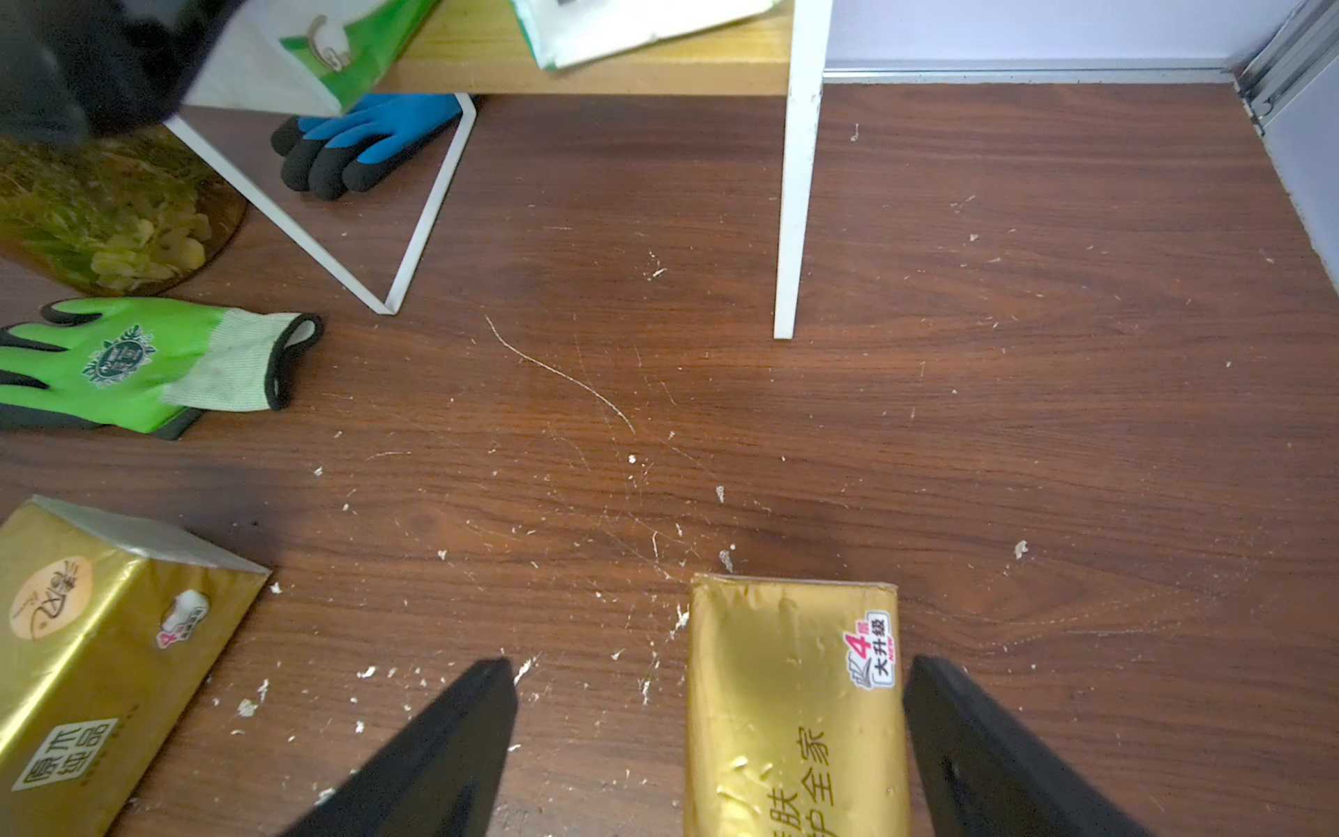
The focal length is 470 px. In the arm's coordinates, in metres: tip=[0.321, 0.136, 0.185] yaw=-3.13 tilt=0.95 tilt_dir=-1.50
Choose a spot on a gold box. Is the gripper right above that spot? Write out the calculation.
Gold box: pixel (797, 722)
Spot straight below the gripper: (719, 689)
Error right in the picture ≈ 0.028 m
Error up in the picture ≈ -0.009 m
Picture right, in the arm's axes = (cos(yaw), sin(yaw)) = (cos(-3.13), sin(-3.13)) = (-1.000, -0.012)
Picture up, in the arm's axes = (-sin(yaw), cos(yaw)) = (0.012, -1.000)
Move = error right × picture right + error up × picture up = 0.028 × (-1.000, -0.012) + (-0.009) × (0.012, -1.000) = (-0.028, 0.009) m
Target = tip + move = (0.321, 0.136) + (-0.028, 0.009) = (0.293, 0.145) m
Length of the move = √((-0.028)² + 0.009²) = 0.029 m
Lined up (within 0.02 m)? 0.029 ≥ 0.02, so no
